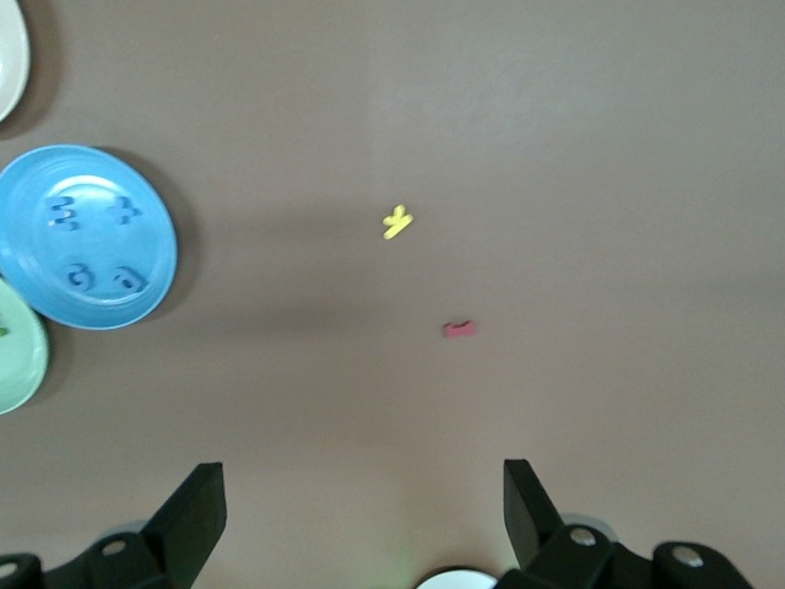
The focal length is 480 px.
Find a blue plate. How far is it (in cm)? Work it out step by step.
Pixel: (88, 244)
Endpoints: (88, 147), (88, 328)
Apparent size = 328 − 147 = 181 px
Actual size ≈ 19.6 cm
Distance from the camera = focal length × actual size ÷ apparent size = 480 × 19.6 ÷ 181 = 52.0 cm
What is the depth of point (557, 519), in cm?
11.5
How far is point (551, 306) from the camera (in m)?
0.544
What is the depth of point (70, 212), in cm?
51.0
